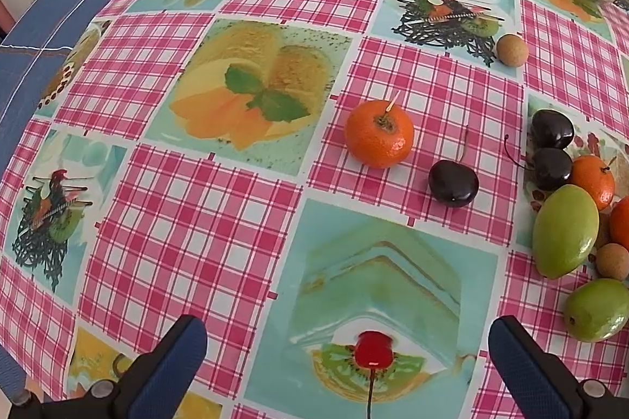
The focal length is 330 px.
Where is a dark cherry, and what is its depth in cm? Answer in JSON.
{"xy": [451, 183], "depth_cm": 16.7}
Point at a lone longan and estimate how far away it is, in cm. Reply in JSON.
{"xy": [512, 51], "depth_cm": 19.5}
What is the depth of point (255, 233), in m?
0.18
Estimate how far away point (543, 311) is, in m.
0.17
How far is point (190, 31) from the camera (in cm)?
21.6
